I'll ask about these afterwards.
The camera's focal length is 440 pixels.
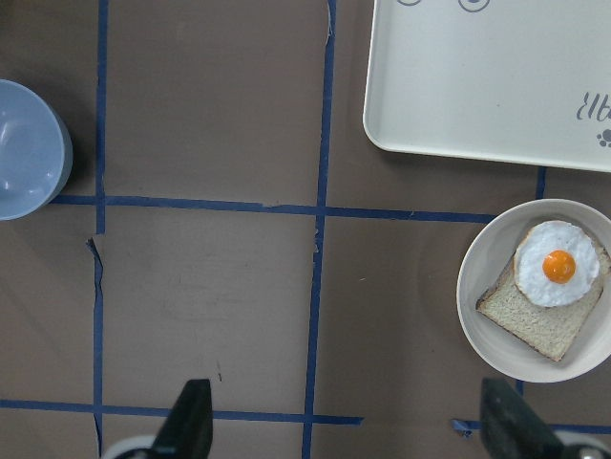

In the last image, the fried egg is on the right.
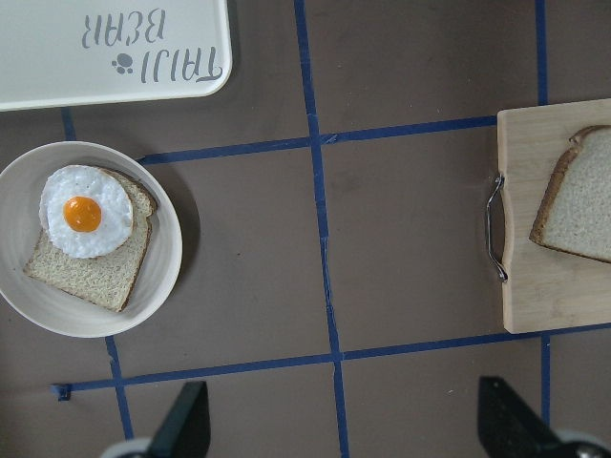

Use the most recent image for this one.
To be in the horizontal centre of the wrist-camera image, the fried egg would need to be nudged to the right.
